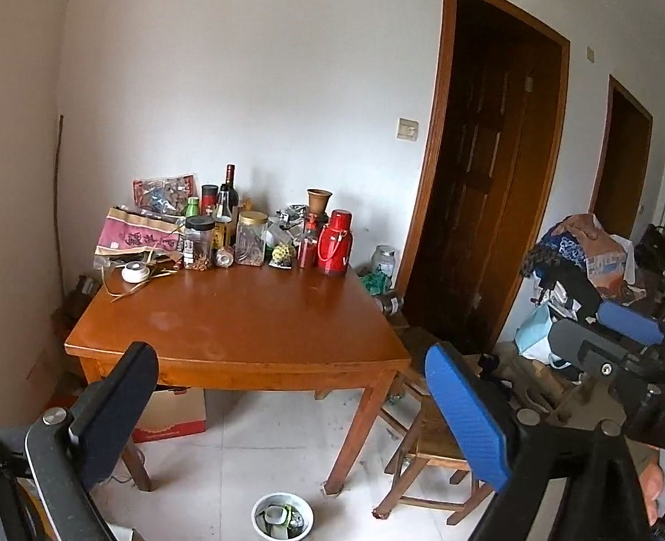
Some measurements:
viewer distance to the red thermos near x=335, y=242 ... 103.3 centimeters
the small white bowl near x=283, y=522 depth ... 85.6 centimeters
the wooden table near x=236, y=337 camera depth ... 71.1 centimeters
